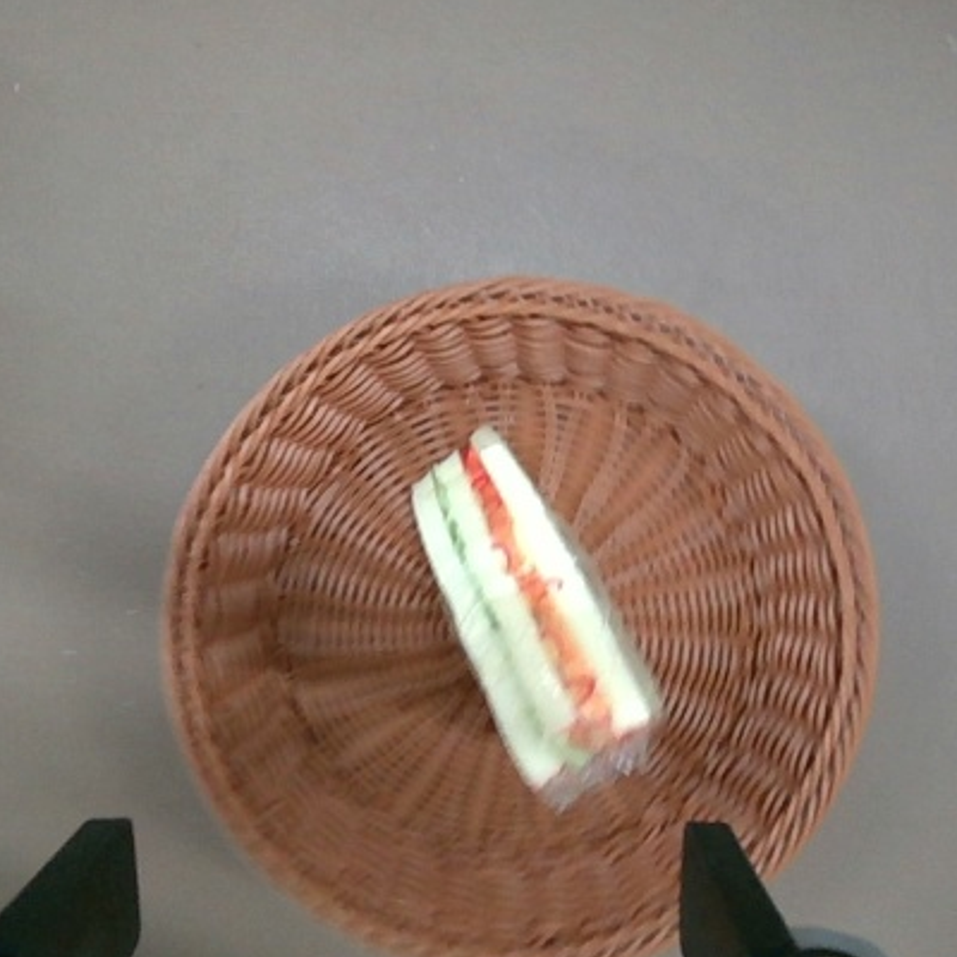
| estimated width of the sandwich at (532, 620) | 53 millimetres |
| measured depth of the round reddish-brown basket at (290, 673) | 424 millimetres |
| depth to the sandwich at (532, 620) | 333 millimetres |
